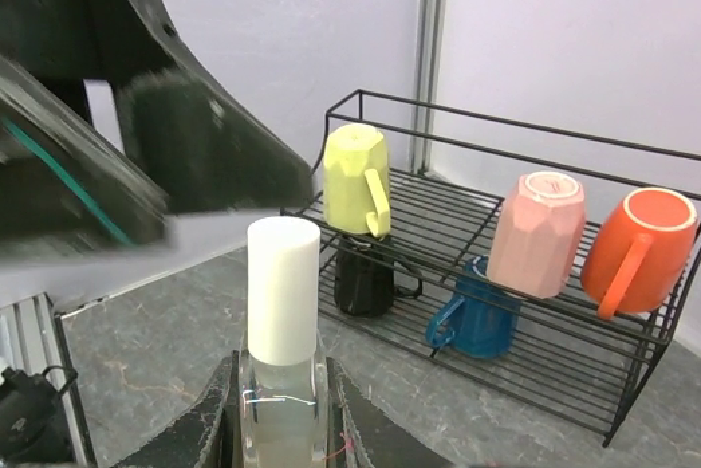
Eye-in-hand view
**A rangefinder aimed at the black mug at (367, 290) accidentally measured the white cap at (280, 243) instead. Is the resulting reading for the black mug at (367, 290) too high or too low?**
too low

**Cropping away the lower part of the picture bit by bit, which of the white cap at (280, 243) or the yellow mug at (355, 149) is the last to remain?**
the yellow mug

**If a label said the yellow mug at (355, 149) is shorter than the bottle at (284, 364), would the label be inaccurate?**
yes

**A laser rangefinder at the camera fires one pulse that strikes both the yellow mug at (355, 149) and the white cap at (280, 243). Does the reflection off the yellow mug at (355, 149) come back earlier?**
no

**Which way would a fan aimed from the blue mug at (477, 321) at the white cap at (280, 243) push the air, left or right as seen by the camera?**
left

